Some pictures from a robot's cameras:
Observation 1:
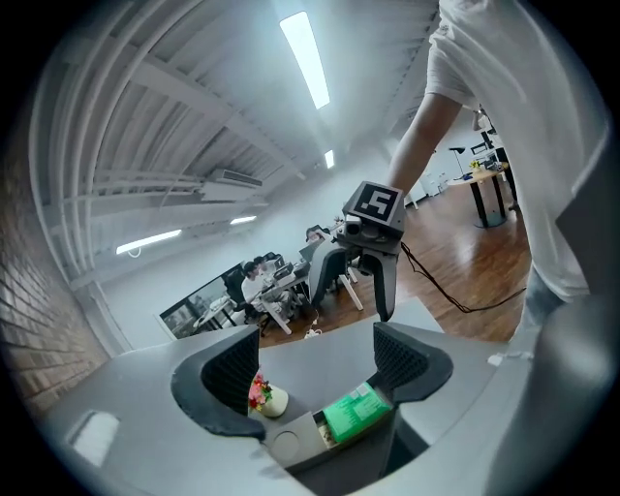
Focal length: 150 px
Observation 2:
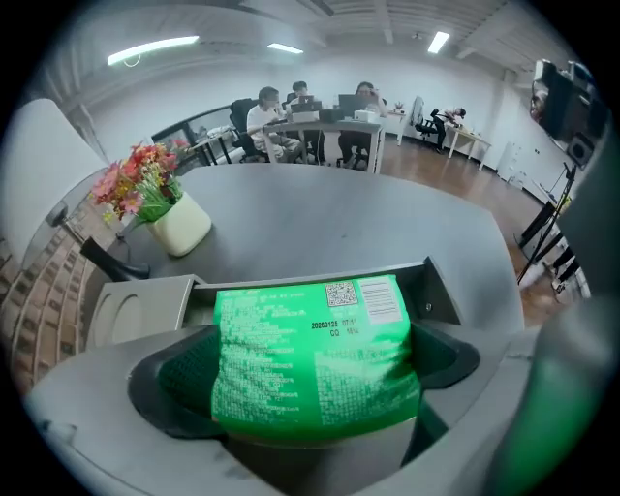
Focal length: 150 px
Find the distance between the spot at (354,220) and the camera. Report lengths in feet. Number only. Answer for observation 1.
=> 0.6
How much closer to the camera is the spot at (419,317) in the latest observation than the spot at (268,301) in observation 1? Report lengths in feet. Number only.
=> 6.7
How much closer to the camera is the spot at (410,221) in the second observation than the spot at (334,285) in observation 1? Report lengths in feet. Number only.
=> 8.1
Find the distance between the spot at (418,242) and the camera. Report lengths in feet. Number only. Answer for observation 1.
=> 7.6
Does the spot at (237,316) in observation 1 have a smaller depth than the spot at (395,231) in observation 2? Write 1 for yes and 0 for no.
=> 0
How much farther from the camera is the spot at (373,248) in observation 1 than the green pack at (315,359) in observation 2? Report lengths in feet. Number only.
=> 0.4
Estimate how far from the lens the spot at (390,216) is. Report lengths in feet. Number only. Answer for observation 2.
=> 0.7
